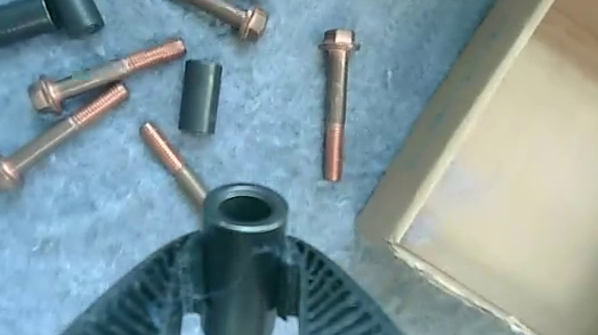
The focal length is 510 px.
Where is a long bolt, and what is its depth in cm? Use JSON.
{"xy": [339, 41], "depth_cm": 24.7}
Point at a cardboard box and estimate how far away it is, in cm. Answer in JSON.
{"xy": [497, 198], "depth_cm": 27.2}
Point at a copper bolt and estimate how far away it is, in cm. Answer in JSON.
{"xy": [250, 22], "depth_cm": 24.5}
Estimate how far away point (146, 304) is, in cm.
9.8
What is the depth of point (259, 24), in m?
0.245
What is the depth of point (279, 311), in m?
0.117
